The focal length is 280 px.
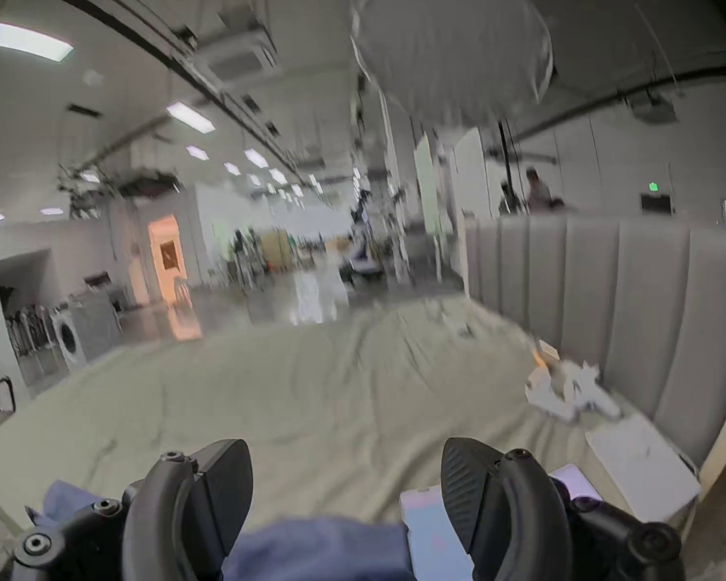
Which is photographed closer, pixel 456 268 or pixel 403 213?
pixel 456 268

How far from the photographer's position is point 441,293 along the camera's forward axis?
3.330 meters

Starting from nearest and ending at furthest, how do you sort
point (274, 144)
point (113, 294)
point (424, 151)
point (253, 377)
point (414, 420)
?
1. point (414, 420)
2. point (253, 377)
3. point (424, 151)
4. point (113, 294)
5. point (274, 144)

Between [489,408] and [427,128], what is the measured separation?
6662 mm

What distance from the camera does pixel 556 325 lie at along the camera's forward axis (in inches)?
24.12

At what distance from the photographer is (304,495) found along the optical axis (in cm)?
32.4

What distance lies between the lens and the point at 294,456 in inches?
16.10

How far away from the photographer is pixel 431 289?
361.8 centimetres

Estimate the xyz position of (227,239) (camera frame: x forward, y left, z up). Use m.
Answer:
(6.902, 3.661, 1.474)

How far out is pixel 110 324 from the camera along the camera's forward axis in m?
2.077

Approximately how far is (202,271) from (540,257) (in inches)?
301.15

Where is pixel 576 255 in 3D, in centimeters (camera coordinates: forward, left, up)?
(51.6, -49.5, 9.4)

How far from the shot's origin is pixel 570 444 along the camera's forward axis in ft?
1.065

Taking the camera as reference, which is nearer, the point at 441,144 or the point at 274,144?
the point at 441,144

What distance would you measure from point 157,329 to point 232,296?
1.886 m

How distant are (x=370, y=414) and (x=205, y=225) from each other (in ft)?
25.311

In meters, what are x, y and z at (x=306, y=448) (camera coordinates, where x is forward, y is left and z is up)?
(0.425, 0.098, -0.279)

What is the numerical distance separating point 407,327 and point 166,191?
822.0 cm

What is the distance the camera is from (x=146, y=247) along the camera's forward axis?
6.189m

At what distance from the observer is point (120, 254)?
565.4 centimetres

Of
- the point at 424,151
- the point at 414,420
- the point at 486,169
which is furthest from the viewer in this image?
the point at 424,151

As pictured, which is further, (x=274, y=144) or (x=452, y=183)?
(x=274, y=144)

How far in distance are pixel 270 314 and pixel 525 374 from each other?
3.338 m
